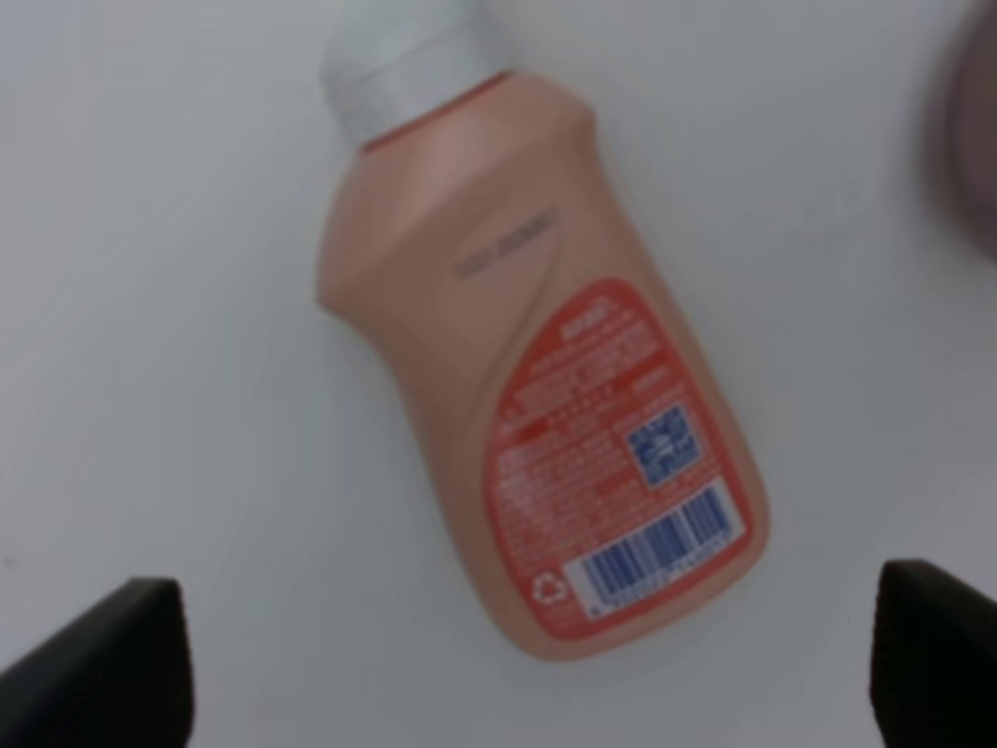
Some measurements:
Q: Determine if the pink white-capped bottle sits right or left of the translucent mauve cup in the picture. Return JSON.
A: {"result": "left"}
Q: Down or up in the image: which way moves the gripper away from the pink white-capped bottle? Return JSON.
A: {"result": "down"}
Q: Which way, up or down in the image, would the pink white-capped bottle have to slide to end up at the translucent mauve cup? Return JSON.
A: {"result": "up"}
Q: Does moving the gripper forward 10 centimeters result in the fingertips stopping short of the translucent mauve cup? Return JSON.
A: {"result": false}
